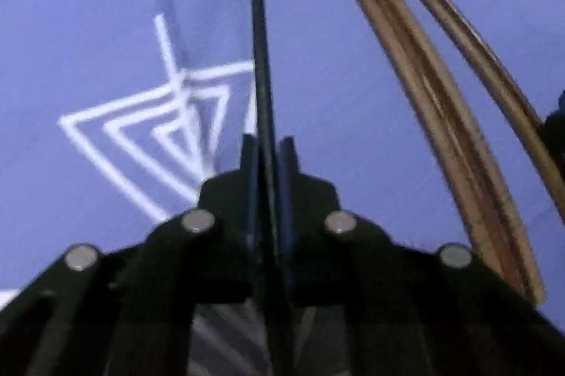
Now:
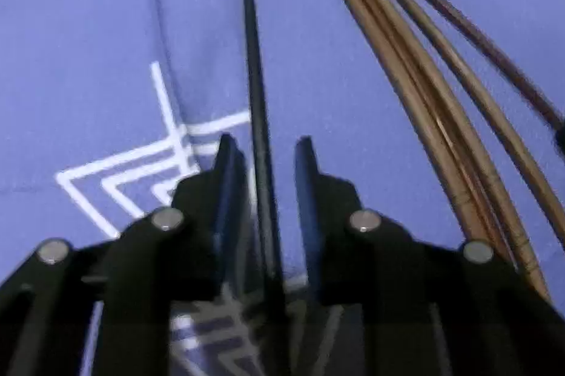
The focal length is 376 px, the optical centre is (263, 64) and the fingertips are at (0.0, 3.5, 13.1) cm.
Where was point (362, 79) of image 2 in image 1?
[353, 41]
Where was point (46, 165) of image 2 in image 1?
[50, 112]
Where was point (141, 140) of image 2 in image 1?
[143, 86]
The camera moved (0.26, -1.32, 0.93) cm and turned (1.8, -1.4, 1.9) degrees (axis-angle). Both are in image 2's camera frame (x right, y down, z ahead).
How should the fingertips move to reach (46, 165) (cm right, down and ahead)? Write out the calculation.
Match in image 1: (50, 112)
Lens distortion: too large to triangulate
Depth ≈ 12.3 cm
Right of the camera ≈ -8.3 cm
Down from the camera ≈ 3.9 cm
From the fingertips = (right, down, depth) − fingertips = (-8.3, 3.9, 12.3) − (0.0, 3.5, 13.1) = (-8.3, 0.4, -0.8) cm
If I closed now, would that point be between the fingertips? no
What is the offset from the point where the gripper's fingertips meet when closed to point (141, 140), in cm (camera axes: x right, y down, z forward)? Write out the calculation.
Match in image 1: (143, 86)
Lens distortion: small
With the camera's turn undone = (143, 86) rotated by (-1.8, 1.4, -1.9) degrees = (154, 101)
Parallax in y = 101 − 140 = -39 px
Pixels from centre = 101 − 64 = 37 px
Depth = (focal length × move down − pixels from centre × move ahead) ÷ parallax = (376 × (-1.32) − 37 × 0.93) ÷ (-39) = (-496.32 − 34.41) ÷ (-39) = -530.73 ÷ (-39) = 13.6 cm
Right of the camera ≈ -4.7 cm
Down from the camera ≈ 2.9 cm
From the fingertips = (right, down, depth) − fingertips = (-4.7, 2.9, 13.6) − (0.0, 3.5, 13.1) = (-4.7, -0.6, 0.5) cm
If I closed now, would that point be between the fingertips? maybe
